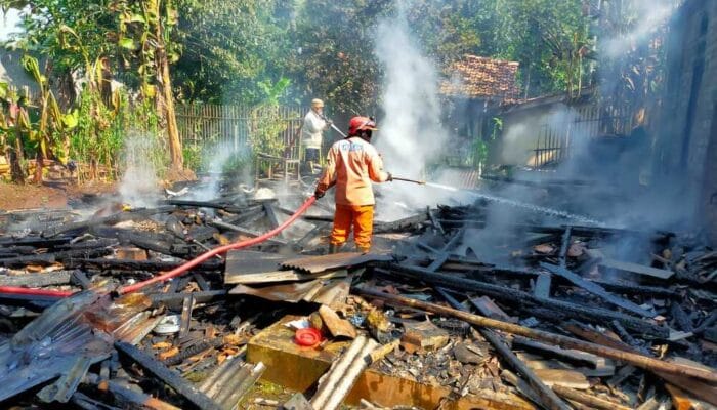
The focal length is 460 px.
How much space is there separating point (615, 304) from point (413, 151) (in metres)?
16.8

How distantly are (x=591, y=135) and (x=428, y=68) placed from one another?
7961 mm

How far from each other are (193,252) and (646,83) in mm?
16363

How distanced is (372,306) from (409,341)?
0.92 m

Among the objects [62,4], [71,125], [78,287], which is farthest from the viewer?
[62,4]

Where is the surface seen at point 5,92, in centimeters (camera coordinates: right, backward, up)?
(-886, -1151, 282)

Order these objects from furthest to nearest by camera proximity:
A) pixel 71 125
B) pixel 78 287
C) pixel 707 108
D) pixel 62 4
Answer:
pixel 62 4
pixel 71 125
pixel 707 108
pixel 78 287

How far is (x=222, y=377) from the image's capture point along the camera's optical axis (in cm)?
391

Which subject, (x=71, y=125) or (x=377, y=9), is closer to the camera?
(x=71, y=125)

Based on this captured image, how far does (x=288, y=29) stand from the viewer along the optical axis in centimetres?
2327

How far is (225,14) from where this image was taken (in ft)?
62.5

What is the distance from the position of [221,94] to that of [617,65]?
1691 cm

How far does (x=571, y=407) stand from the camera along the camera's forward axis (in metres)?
3.34

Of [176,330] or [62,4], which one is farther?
[62,4]

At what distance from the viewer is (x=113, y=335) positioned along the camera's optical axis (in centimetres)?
442

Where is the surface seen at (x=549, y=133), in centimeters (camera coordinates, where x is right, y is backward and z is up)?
(884, -2120, 329)

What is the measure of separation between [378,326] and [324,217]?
16.2 feet

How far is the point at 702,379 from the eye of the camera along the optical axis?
11.1 ft

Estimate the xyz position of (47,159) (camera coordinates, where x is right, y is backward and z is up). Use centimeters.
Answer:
(-860, -1268, 126)

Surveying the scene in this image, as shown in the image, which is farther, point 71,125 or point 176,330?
point 71,125

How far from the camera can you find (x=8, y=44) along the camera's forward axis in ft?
51.5

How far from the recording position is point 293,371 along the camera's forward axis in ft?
13.3

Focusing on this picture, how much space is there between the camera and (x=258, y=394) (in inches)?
156
